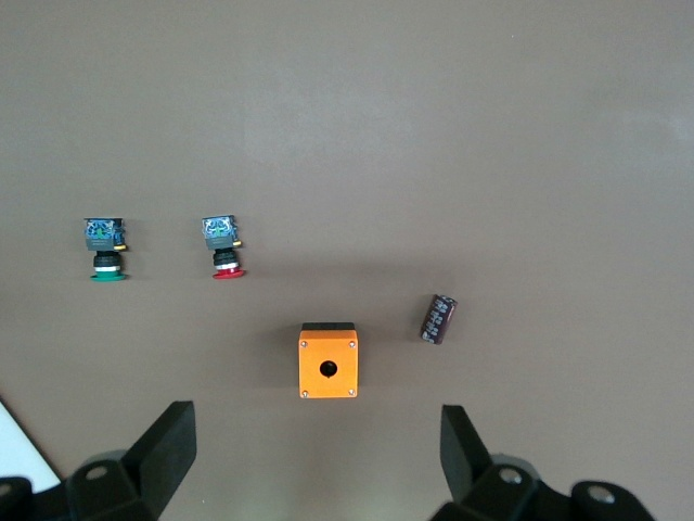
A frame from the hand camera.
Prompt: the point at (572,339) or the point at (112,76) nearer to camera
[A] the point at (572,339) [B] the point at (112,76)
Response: B

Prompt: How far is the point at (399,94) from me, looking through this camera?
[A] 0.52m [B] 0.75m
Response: A

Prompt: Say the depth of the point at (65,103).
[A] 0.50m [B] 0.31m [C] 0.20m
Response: A

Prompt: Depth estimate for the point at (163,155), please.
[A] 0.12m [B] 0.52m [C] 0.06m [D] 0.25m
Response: B

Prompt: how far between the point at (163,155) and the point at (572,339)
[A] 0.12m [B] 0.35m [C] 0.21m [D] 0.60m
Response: D

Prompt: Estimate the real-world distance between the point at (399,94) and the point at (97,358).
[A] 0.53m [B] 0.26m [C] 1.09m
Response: A

